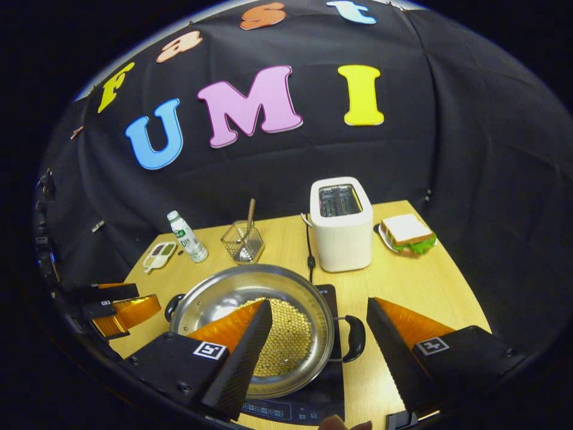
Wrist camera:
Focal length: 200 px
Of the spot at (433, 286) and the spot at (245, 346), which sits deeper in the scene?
The spot at (433, 286)
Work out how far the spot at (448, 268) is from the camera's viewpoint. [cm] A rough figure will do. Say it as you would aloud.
Thirty-one centimetres
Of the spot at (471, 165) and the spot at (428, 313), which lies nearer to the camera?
The spot at (428, 313)
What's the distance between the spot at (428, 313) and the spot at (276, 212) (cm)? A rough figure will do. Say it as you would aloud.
Seventy-two centimetres
